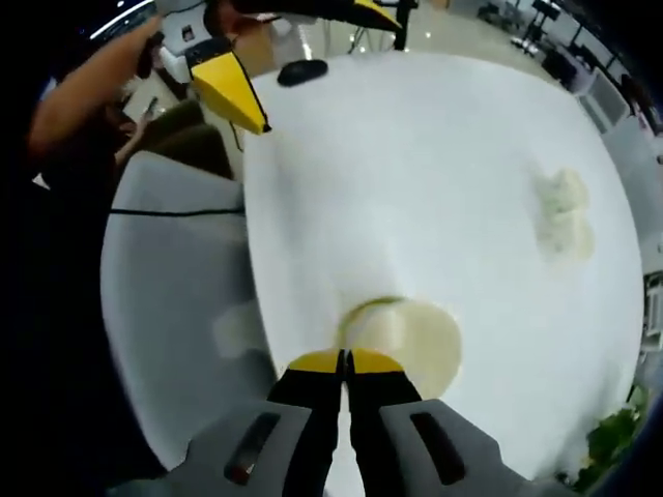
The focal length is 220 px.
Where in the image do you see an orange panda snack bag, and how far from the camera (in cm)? I'd need a view that shows the orange panda snack bag, and this one doesn't.
Please tell me the depth of the spot at (473,165) as seen from the camera. (Unit: cm) No need to be exact. Roughly 26 cm from the viewpoint.
Which is farther from the spot the photo was taken from, the grey chair at (171,280) or the spot at (392,140)? The spot at (392,140) is farther.
